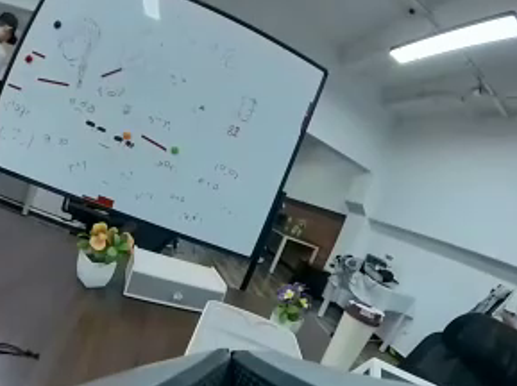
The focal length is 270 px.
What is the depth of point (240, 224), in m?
1.076
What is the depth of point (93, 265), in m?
0.542
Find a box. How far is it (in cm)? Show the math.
Pixel: (161, 281)
Edges: (128, 271), (224, 295)
Size in the image = √((224 - 128)² + (295 - 271)²) = 99 px
Actual size ≈ 23.7 cm
Distance from the camera = focal length × actual size / size in the image = 270 × 23.7 / 99 = 64.6 cm
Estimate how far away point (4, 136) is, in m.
0.823
